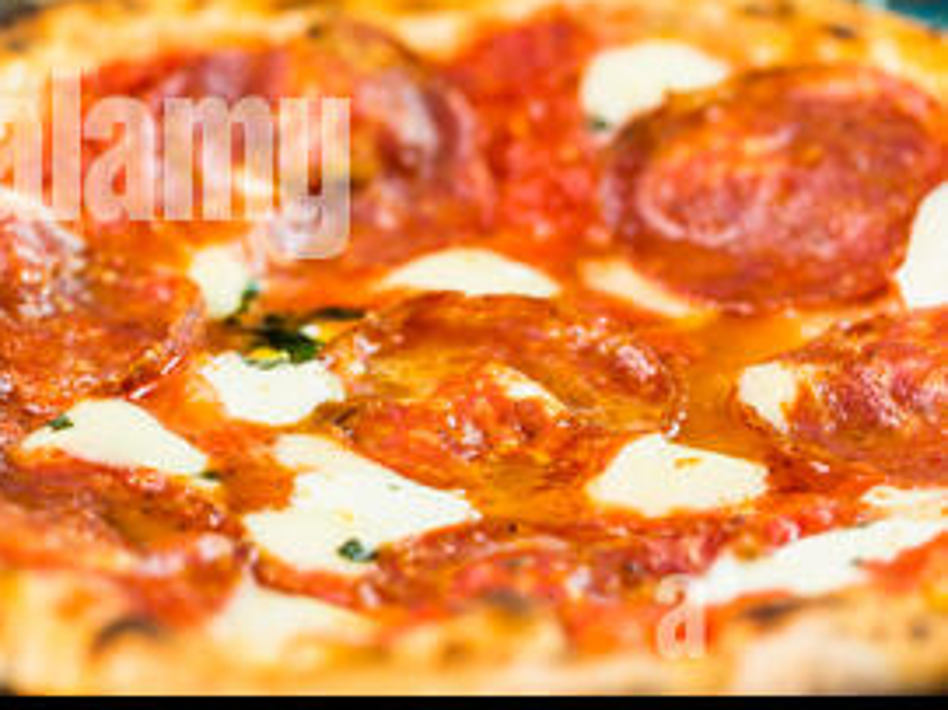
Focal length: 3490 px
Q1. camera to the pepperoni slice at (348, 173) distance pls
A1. 0.690 m.

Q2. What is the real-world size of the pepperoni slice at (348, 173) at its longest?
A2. 0.082 m.

